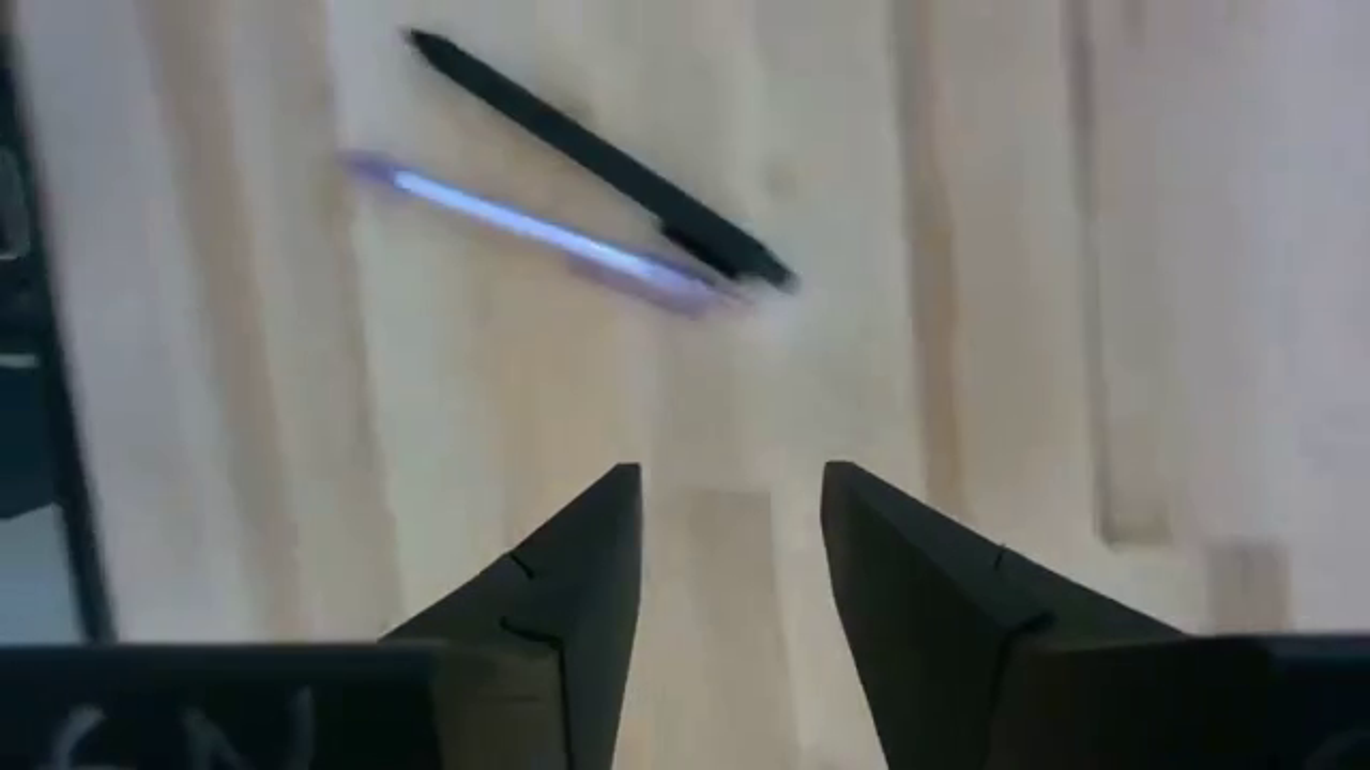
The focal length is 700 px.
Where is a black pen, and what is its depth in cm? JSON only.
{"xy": [600, 159], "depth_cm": 21.0}
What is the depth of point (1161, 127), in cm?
17.6
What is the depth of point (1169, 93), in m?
0.17
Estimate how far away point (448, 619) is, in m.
0.06
